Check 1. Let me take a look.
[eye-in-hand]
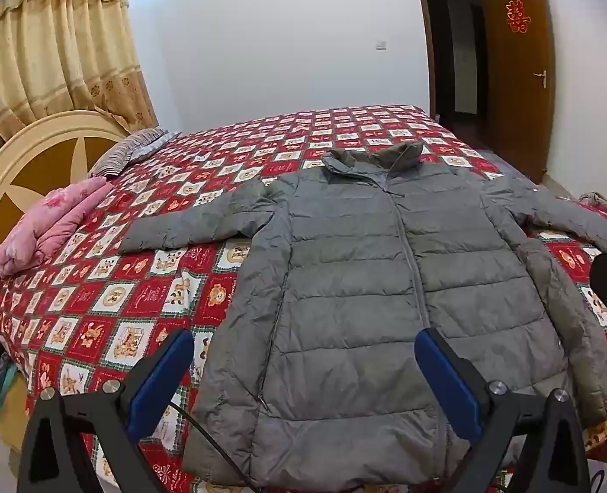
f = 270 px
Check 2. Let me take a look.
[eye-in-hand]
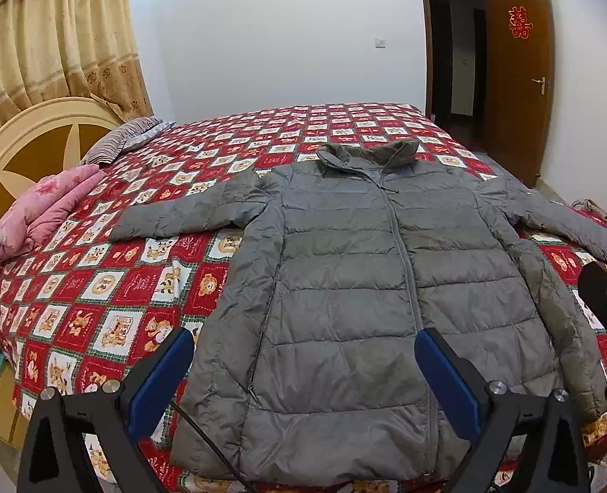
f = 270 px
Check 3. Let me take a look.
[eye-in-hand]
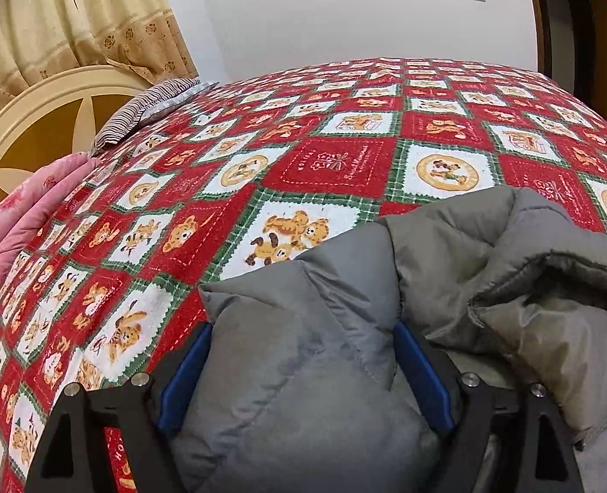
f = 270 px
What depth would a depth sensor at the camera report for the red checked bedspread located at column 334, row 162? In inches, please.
7.9 inches
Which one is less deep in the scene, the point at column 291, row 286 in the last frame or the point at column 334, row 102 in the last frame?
The point at column 291, row 286 in the last frame
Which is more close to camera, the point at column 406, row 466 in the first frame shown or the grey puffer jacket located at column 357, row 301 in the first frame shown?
The point at column 406, row 466 in the first frame shown
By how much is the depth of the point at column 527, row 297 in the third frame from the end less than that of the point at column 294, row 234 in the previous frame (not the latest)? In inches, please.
6.6 inches
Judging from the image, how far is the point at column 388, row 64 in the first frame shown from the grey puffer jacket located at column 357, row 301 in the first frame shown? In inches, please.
92.3 inches
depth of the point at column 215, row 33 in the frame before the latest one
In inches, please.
68.6 inches
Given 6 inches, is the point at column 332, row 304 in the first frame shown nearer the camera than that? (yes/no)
No
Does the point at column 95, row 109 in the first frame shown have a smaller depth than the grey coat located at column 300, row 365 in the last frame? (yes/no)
No
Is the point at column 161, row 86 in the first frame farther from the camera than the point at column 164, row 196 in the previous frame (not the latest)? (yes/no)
Yes
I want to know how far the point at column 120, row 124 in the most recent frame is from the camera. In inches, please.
34.2 inches
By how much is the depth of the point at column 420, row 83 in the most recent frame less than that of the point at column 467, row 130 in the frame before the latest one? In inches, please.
93.2 inches
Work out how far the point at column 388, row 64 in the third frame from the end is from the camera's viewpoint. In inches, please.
72.5 inches
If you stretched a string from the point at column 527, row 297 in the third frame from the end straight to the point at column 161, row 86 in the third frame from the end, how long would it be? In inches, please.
112.5 inches
